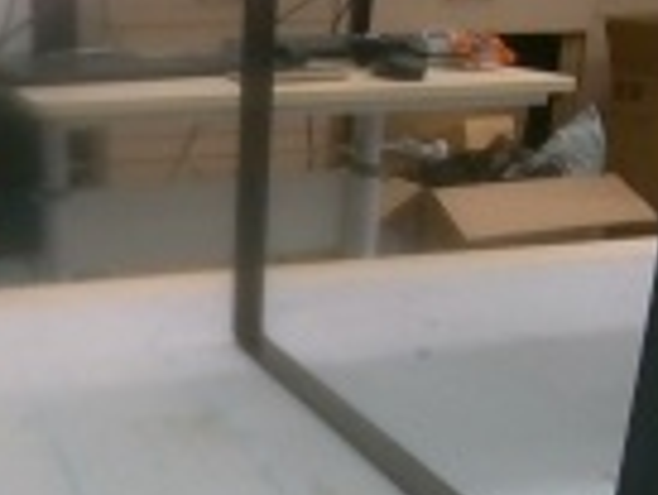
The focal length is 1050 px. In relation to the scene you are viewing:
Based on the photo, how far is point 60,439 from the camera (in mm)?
302

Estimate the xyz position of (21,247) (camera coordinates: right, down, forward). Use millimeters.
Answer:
(-531, -2, 1749)

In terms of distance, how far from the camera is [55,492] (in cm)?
27.0

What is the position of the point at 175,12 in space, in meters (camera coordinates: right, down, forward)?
(-0.359, -0.536, 2.413)

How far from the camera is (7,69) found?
147.8 cm

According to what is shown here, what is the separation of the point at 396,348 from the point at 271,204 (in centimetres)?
7.0

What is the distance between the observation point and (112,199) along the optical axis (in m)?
1.814

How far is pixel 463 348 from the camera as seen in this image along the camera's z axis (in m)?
0.398

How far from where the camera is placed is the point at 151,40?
2404 millimetres

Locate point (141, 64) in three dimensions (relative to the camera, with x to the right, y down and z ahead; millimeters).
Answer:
(-285, -274, 1572)

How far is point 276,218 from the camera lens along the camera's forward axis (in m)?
0.406

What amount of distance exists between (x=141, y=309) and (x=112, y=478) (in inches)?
5.72

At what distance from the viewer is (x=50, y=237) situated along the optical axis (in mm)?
1745

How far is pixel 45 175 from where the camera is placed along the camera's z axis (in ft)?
5.566

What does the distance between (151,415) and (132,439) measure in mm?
17

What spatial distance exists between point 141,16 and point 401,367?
2.126 metres
